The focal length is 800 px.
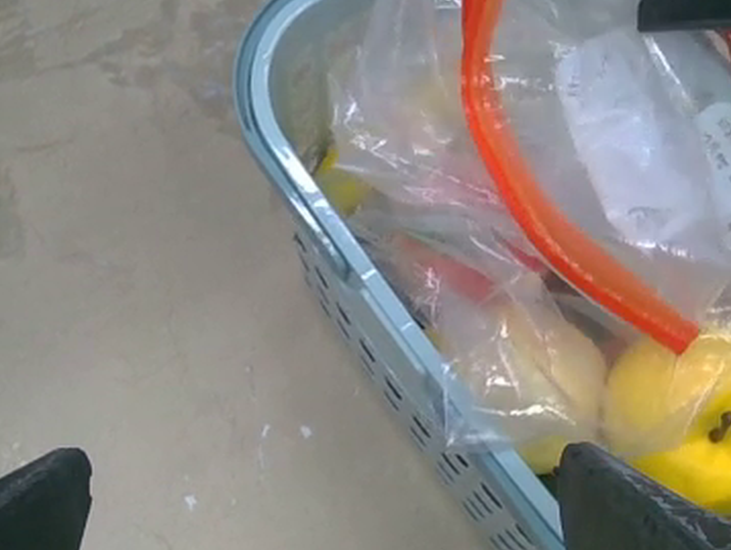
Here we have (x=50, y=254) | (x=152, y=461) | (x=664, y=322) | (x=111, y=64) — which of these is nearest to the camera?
(x=664, y=322)

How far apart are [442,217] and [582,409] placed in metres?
0.09

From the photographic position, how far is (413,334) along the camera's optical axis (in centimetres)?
28.2

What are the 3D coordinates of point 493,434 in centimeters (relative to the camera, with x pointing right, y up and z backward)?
(4.4, -5.5, -27.0)

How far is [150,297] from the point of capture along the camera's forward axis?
0.46 metres

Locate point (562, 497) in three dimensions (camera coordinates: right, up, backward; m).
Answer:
(0.036, -0.041, -0.144)

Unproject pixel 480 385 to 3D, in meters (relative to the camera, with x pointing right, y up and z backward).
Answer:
(0.041, -0.039, -0.279)

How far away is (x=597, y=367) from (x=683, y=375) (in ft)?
0.10

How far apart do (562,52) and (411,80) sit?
0.204ft

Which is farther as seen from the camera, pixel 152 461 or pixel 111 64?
pixel 111 64

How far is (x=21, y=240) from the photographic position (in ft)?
1.53

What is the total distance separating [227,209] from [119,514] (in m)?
0.19

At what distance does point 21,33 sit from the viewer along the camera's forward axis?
53.3 centimetres

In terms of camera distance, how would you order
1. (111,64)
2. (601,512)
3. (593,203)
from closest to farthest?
1. (601,512)
2. (593,203)
3. (111,64)

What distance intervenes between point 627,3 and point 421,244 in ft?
0.44

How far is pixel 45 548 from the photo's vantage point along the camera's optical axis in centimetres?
12.2

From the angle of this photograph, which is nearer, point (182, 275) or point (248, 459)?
point (248, 459)

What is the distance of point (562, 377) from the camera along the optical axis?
288mm

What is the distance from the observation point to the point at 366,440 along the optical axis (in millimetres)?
433

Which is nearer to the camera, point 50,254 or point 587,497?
point 587,497

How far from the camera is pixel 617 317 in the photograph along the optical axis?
0.914 feet

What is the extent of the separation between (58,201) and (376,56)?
0.25 meters

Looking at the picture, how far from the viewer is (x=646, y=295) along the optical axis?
0.28 metres
